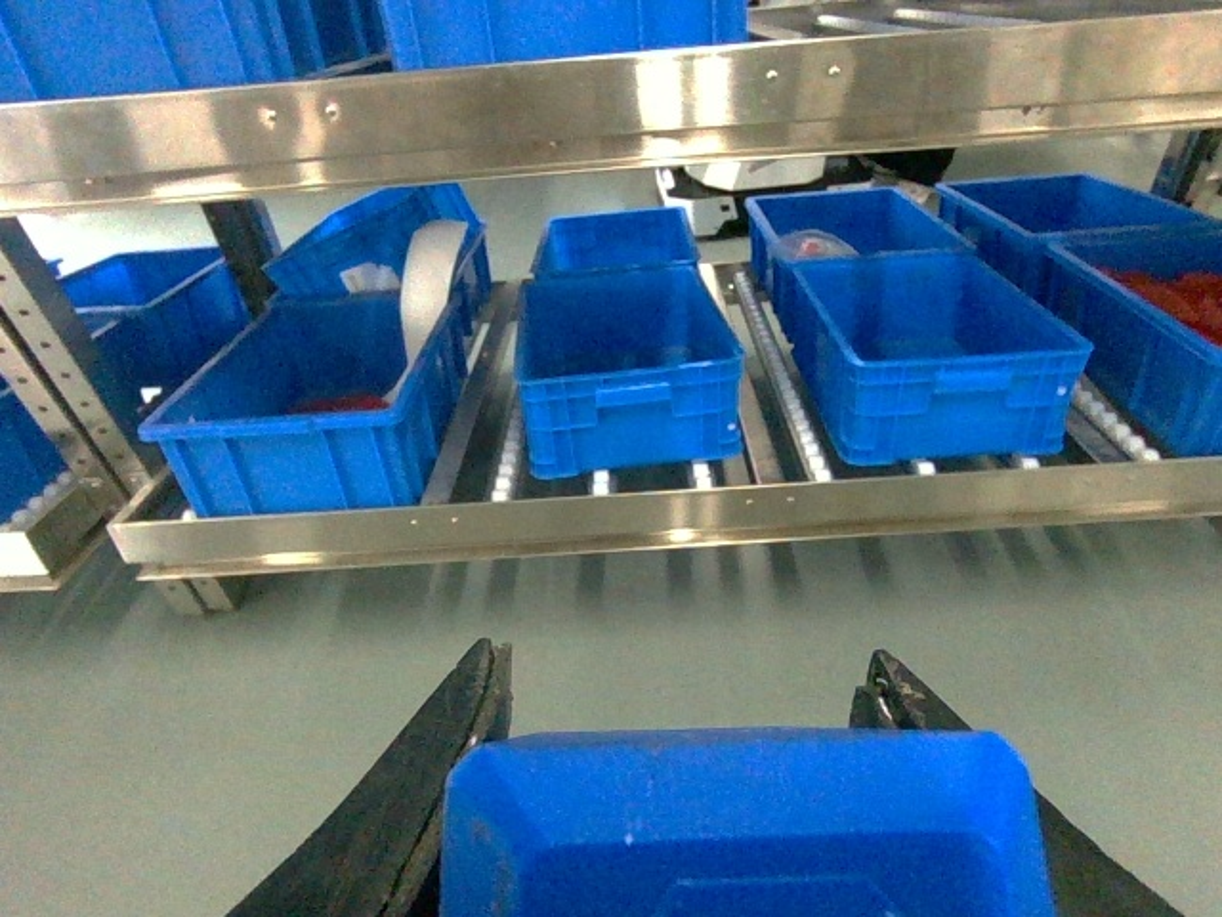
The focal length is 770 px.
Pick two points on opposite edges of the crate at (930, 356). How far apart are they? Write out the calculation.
Physical span ≈ 44.0 cm
Edges: (799, 366), (1089, 346)
Span in pixels = sqrt((1089 - 799)^2 + (366 - 346)^2) = 291 px
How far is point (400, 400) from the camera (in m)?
1.03
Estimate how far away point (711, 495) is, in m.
1.07
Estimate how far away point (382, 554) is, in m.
1.13
